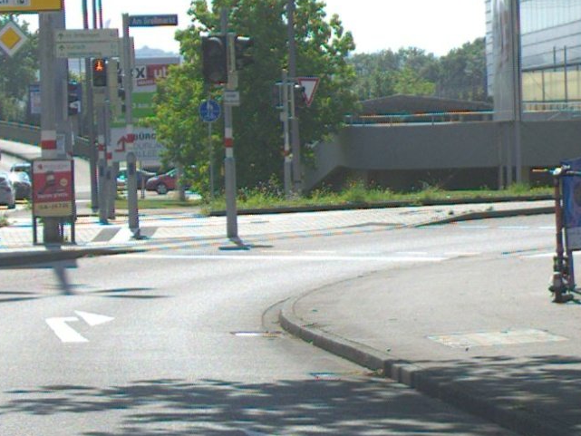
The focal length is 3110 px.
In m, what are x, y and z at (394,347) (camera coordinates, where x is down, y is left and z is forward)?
(0.99, -0.80, 23.84)

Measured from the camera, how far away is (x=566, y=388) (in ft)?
63.8

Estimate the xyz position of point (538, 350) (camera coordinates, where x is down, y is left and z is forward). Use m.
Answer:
(0.96, -1.81, 22.66)

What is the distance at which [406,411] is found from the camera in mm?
19061

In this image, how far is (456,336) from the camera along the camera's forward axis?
2464 centimetres

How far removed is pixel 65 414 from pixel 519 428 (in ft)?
9.19

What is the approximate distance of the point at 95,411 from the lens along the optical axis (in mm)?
19040

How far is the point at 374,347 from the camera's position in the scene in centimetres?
2406

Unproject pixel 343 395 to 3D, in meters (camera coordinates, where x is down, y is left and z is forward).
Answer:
(1.15, -0.35, 20.27)

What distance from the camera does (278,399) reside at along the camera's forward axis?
65.2ft

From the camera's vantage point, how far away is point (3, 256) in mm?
41076

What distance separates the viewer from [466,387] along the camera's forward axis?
20.3 metres

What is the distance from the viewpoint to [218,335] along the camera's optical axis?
2694cm
